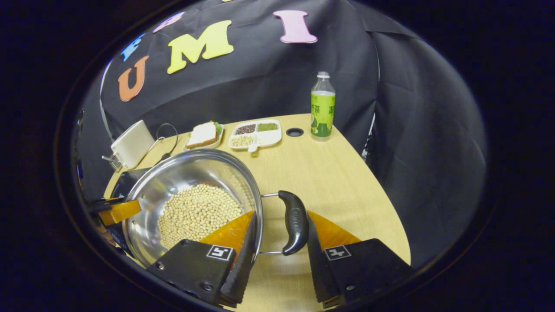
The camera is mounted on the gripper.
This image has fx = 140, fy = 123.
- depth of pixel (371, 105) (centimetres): 60.8
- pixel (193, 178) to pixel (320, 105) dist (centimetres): 33.6
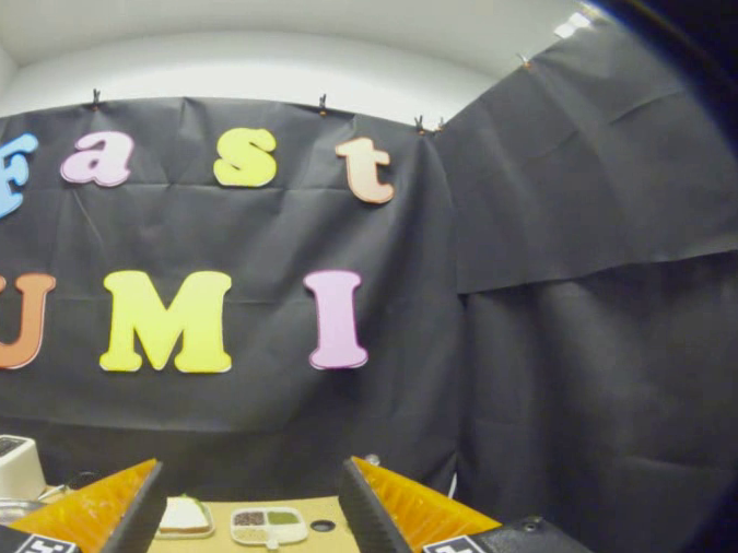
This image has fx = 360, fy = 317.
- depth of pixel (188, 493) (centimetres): 68.5
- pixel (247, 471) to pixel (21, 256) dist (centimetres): 96.4
